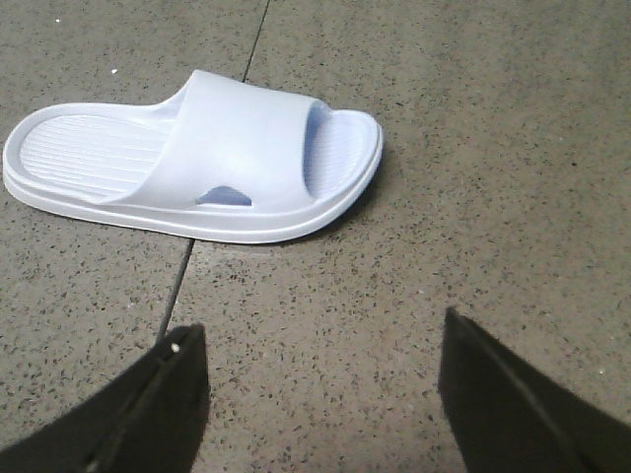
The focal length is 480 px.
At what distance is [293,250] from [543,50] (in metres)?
0.28

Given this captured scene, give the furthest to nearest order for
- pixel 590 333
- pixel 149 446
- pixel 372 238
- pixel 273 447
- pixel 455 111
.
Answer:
pixel 455 111 → pixel 372 238 → pixel 590 333 → pixel 273 447 → pixel 149 446

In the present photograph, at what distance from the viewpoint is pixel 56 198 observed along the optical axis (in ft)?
0.97

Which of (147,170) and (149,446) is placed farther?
(147,170)

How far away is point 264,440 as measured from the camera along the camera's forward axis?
0.22 meters

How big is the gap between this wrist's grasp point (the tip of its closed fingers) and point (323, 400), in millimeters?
128

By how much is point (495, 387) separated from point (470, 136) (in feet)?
0.94

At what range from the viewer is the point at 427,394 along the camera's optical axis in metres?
0.23

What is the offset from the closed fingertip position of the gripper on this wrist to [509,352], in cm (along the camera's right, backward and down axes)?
(3.5, 2.2, -0.7)

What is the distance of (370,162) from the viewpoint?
291mm

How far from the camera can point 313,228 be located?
0.28 metres

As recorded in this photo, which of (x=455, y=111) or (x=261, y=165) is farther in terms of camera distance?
(x=455, y=111)

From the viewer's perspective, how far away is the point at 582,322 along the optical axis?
253 mm

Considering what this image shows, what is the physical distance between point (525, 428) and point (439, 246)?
21.7 centimetres

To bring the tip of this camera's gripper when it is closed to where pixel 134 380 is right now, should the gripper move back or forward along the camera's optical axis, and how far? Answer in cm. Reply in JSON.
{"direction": "back", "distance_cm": 3.0}

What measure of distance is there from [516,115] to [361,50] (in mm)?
140

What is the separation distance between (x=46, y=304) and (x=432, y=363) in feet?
0.69

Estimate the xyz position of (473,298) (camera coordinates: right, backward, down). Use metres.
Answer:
(0.087, -0.264, 0.040)

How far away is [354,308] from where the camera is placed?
0.26m

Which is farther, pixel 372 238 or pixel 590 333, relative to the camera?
pixel 372 238

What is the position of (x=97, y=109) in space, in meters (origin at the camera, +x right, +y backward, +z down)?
(-0.145, -0.328, -0.077)

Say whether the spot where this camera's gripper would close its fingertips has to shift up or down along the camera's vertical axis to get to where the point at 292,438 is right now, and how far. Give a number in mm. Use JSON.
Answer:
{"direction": "down", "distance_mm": 65}

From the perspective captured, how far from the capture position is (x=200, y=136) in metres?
0.27

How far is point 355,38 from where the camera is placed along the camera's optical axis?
42.5cm

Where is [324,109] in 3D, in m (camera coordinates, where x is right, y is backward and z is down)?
(0.008, -0.318, -0.075)

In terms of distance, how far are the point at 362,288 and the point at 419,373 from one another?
5.5cm

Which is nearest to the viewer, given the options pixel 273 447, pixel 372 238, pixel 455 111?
pixel 273 447
